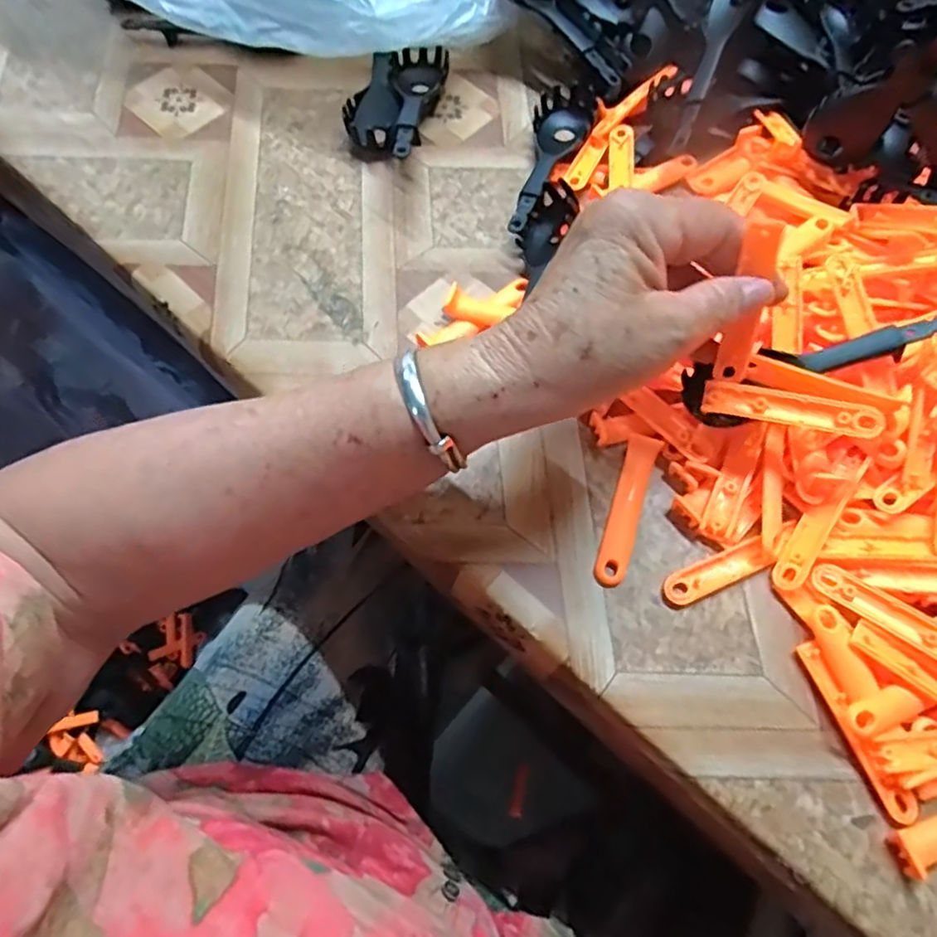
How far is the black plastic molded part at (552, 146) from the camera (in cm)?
40.9
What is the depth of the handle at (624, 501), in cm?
32.8
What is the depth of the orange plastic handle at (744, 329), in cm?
28.6
